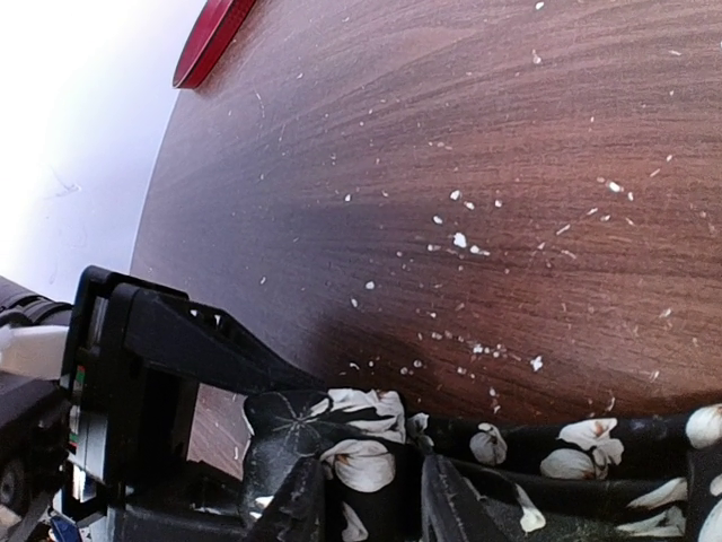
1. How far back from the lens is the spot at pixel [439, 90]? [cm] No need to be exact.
13 centimeters
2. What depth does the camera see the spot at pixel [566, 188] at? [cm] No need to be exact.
9 centimeters
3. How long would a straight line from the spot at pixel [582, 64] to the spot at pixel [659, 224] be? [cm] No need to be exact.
5 centimeters
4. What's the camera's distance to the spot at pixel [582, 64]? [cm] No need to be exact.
9 centimeters
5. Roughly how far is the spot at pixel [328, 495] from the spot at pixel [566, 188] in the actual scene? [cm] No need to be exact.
10 centimeters
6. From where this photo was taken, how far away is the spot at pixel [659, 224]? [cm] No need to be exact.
7 centimeters
